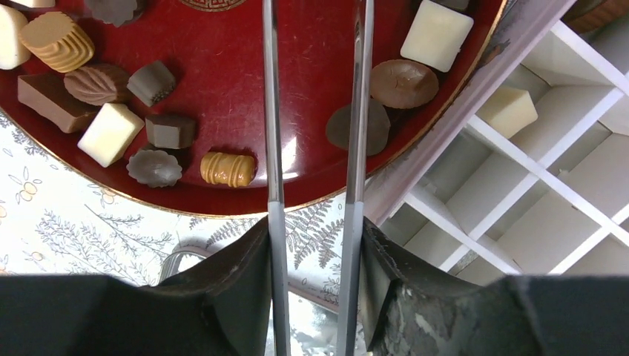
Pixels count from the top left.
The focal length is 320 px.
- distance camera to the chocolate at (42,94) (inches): 7.0
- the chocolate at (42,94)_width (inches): 0.8
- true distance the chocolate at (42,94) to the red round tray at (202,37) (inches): 3.7
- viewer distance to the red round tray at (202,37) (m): 0.182
